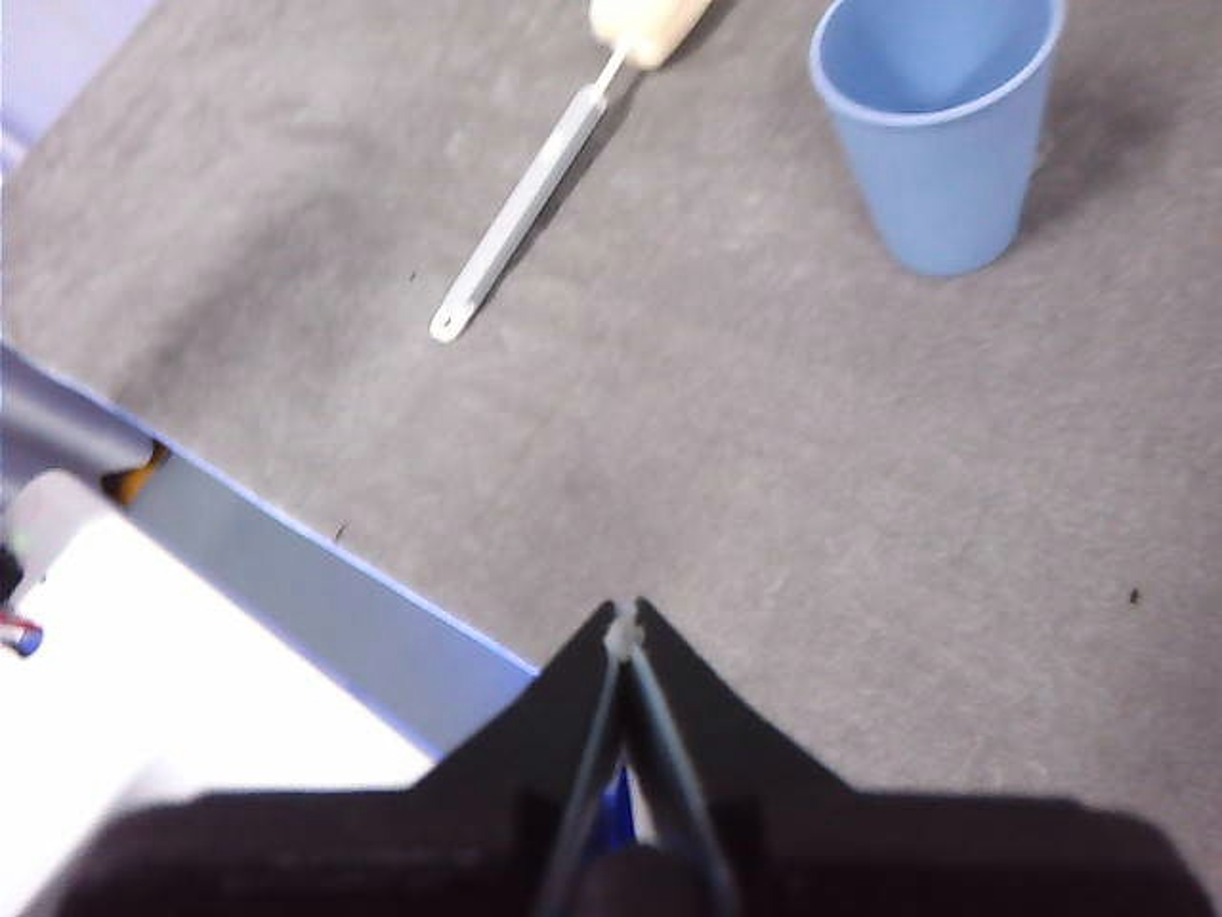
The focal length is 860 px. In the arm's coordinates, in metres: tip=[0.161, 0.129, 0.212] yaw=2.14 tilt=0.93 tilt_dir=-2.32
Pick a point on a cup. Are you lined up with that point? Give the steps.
Cup: at (938, 127)
Going straight down, the gripper lands at: (812, 810)
Error right in the picture ≈ 0.076 m
Error up in the picture ≈ 0.191 m
Picture right, in the arm's axes = (cos(yaw), sin(yaw)) = (cos(2.14), sin(2.14)) = (-0.539, 0.842)
Picture up, in the arm's axes = (-sin(yaw), cos(yaw)) = (-0.842, -0.539)
Move = error right * picture right + error up * picture up = 0.076 * (-0.539, 0.842) + 0.191 * (-0.842, -0.539) = (-0.202, -0.039) m
Goal = tip + move = (0.161, 0.129) + (-0.202, -0.039) = (-0.041, 0.090) m
Distance to move = sqrt((-0.202)^2 + (-0.039)^2) = 0.206 m
Lined up (within 0.02 m)? 0.206 >= 0.02, so no
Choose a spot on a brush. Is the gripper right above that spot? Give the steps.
Brush: at (524, 190)
Going straight down, the gripper lands at: (812, 810)
Error right in the picture ≈ -0.121 m
Error up in the picture ≈ 0.318 m
Picture right, in the arm's axes = (cos(yaw), sin(yaw)) = (cos(2.14), sin(2.14)) = (-0.539, 0.842)
Picture up, in the arm's axes = (-sin(yaw), cos(yaw)) = (-0.842, -0.539)
Move = error right * picture right + error up * picture up = -0.121 * (-0.539, 0.842) + 0.318 * (-0.842, -0.539) = (-0.203, -0.273) m
Goal = tip + move = (0.161, 0.129) + (-0.203, -0.273) = (-0.042, -0.144) m
Distance to move = sqrt((-0.203)^2 + (-0.273)^2) = 0.340 m
Lined up (within 0.02 m)? 0.340 >= 0.02, so no
